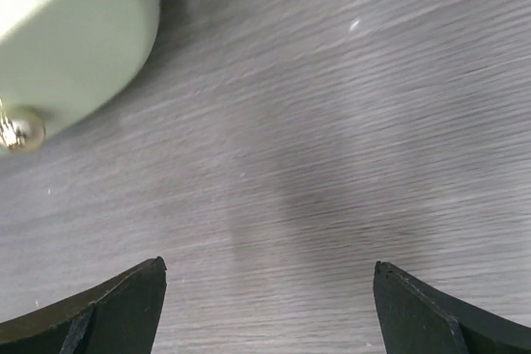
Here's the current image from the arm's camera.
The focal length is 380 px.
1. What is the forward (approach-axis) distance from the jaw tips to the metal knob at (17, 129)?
Approximately 2.5 inches.
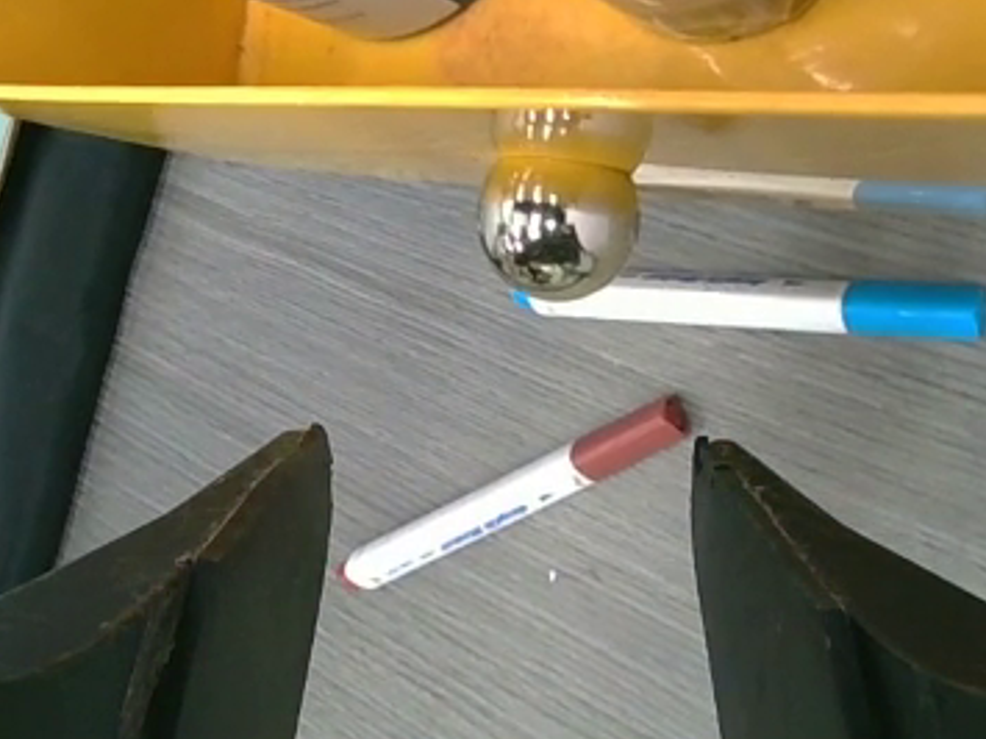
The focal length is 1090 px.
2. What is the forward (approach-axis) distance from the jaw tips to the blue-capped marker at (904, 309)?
Approximately 3.2 inches.
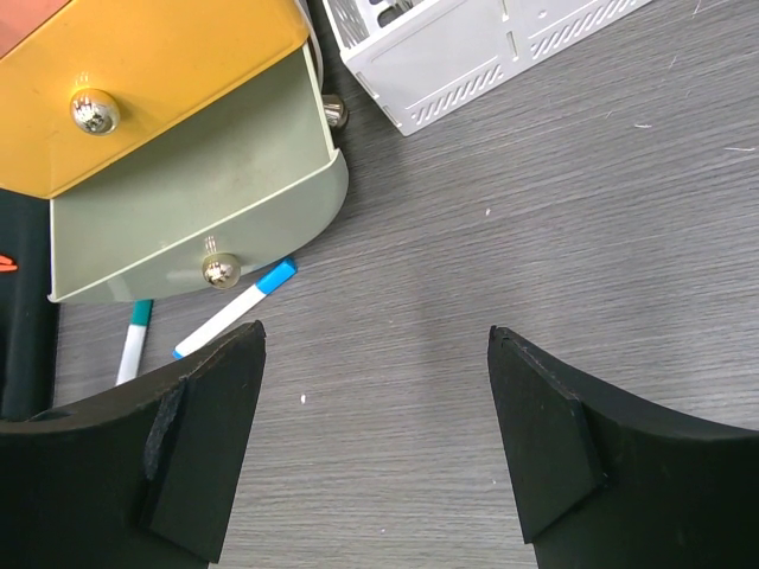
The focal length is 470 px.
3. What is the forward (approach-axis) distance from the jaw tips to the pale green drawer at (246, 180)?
Approximately 7.6 inches.
